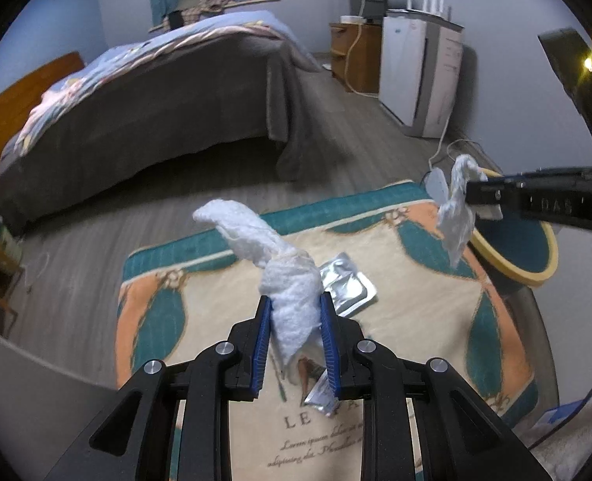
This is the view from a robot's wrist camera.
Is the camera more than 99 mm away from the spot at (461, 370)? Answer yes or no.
Yes.
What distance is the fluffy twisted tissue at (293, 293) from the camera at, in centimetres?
11.3 cm, roughly.
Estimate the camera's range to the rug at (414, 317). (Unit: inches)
Its depth is about 9.6 in.
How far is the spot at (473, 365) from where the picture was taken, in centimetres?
Its depth is about 18.9 cm.
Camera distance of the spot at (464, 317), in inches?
The spot at (464, 317) sits about 8.9 in away.
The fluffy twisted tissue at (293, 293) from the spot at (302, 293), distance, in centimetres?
Around 0.4 cm, point to point.
